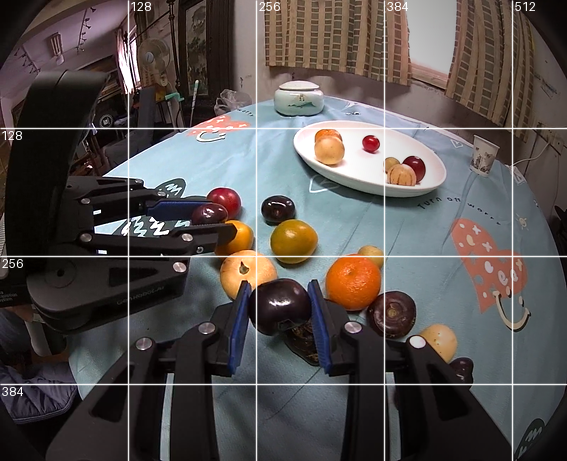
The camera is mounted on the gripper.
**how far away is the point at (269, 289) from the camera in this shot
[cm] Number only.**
10.8

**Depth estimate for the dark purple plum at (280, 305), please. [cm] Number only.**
10.1

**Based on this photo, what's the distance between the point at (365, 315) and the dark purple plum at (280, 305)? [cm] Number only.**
9.6

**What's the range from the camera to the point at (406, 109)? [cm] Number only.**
85.7

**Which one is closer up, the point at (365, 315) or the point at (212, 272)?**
point at (365, 315)

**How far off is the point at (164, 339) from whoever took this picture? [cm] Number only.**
14.1

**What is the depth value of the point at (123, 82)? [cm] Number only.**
246.7

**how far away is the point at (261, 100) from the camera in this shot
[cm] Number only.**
139.6

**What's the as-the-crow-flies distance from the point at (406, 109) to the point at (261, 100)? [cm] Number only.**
101.8

